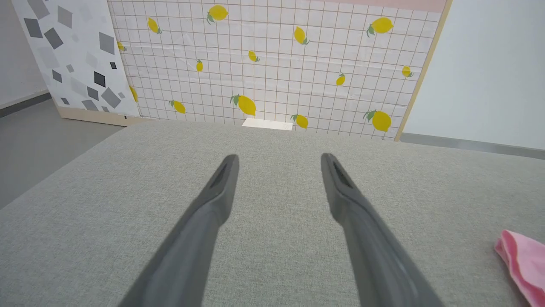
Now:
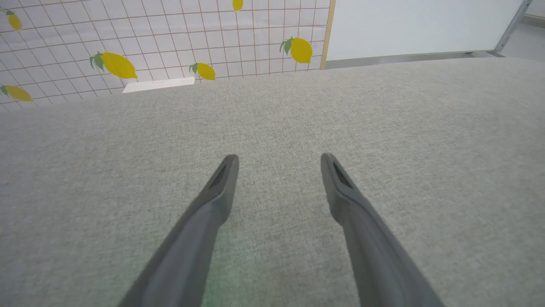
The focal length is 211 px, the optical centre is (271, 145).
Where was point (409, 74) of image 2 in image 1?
[459, 157]
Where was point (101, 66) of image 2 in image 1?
[236, 103]
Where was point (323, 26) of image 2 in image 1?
[405, 106]
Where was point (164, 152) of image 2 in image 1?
[317, 163]
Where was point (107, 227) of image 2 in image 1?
[301, 183]
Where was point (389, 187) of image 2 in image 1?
[426, 204]
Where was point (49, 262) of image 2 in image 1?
[283, 187]
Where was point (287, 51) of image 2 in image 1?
[369, 119]
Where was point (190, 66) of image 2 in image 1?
[292, 115]
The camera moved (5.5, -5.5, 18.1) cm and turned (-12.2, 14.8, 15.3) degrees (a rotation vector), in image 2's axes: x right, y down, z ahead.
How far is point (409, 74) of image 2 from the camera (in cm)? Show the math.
Same point in image 1: (459, 157)
Lens distortion: too large to triangulate
Estimated depth ≈ 23.9 cm
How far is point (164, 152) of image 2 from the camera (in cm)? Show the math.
Same point in image 1: (317, 163)
Lens distortion: small
Without the rotation = (317, 163) rotated by (12.2, -14.8, -15.3) degrees = (259, 113)
Shift in x = 259 − 164 = 95 px
Pixels from centre = 259 − 271 = -12 px
Depth = (focal length × move right − pixels from centre × move ahead) ÷ shift = (211 × 5.5 − (-12) × 18.1) ÷ 95 = (1160.5 − (-217.2)) ÷ 95 = 1377.7 ÷ 95 = 14.5 cm
